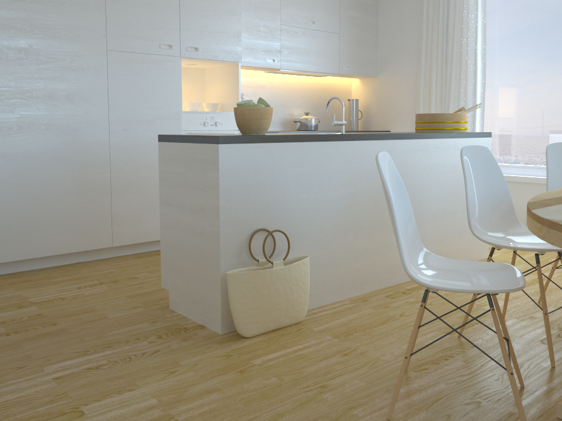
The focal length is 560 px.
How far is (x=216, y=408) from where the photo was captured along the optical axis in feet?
6.61

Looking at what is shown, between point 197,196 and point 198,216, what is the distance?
0.10m

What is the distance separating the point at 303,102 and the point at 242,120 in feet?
10.9

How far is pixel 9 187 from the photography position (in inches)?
146

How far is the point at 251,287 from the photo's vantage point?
263 centimetres

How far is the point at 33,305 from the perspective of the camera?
317 centimetres

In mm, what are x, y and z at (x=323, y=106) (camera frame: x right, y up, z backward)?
(480, 1173, -6224)

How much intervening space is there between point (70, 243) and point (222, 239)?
1.82 m

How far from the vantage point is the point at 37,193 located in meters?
3.82

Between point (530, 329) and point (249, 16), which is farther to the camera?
point (249, 16)

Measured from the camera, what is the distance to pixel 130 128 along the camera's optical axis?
4183 mm

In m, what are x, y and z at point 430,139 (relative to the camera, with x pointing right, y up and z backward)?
(0.97, 0.47, -3.61)

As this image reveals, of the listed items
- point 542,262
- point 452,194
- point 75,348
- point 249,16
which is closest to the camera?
point 75,348

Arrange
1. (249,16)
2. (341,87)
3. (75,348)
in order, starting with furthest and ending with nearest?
1. (341,87)
2. (249,16)
3. (75,348)

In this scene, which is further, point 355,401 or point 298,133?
point 298,133

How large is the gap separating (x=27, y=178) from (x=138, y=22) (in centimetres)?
140

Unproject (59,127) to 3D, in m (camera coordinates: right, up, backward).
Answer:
(-1.54, 0.58, -3.86)

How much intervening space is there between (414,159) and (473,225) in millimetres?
1043

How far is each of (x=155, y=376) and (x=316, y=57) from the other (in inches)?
159

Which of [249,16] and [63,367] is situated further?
[249,16]

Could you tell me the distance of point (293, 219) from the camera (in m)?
2.92

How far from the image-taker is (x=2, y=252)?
3.73 metres

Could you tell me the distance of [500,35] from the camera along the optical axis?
5.10 meters
